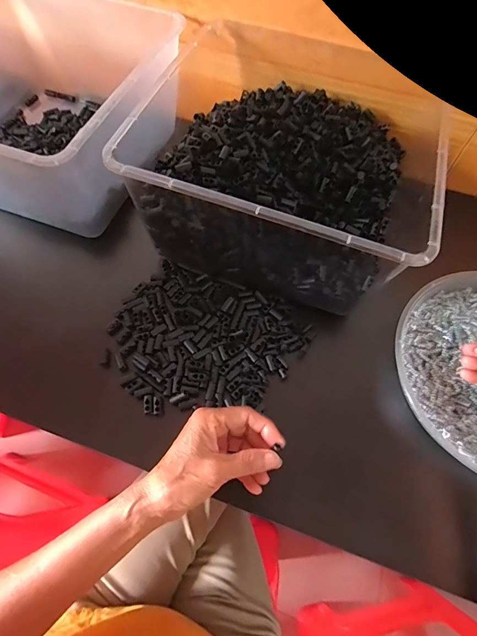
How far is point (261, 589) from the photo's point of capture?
0.456 meters

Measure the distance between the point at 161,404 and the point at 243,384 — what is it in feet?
0.287

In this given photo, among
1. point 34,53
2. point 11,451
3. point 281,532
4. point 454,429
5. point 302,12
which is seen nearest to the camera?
point 454,429

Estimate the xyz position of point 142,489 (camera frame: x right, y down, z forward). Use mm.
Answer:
(-75, 134, 273)

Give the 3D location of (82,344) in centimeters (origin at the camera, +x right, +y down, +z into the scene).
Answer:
(-19.4, 3.3, 43.3)

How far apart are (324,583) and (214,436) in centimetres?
85.7

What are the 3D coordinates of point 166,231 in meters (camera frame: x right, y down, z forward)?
(-0.080, -0.095, 0.383)

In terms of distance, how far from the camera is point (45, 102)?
1.912 feet

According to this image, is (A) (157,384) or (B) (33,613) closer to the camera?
(B) (33,613)

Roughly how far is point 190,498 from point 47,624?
0.153 meters

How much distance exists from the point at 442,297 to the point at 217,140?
1.045 feet

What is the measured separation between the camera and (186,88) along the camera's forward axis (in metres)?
0.501

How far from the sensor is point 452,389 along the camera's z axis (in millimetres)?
366

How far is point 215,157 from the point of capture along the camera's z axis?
0.386 metres

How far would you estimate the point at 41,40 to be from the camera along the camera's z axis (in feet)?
1.793

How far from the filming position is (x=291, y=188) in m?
0.409

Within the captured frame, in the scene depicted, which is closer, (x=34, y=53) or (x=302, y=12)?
(x=302, y=12)

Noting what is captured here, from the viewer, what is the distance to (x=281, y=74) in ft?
1.527

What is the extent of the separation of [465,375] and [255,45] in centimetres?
46.5

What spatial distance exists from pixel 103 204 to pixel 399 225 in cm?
35.4

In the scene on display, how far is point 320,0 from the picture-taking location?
0.394 metres

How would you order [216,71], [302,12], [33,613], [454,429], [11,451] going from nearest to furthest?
[33,613], [454,429], [302,12], [216,71], [11,451]

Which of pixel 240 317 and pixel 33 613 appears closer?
pixel 33 613
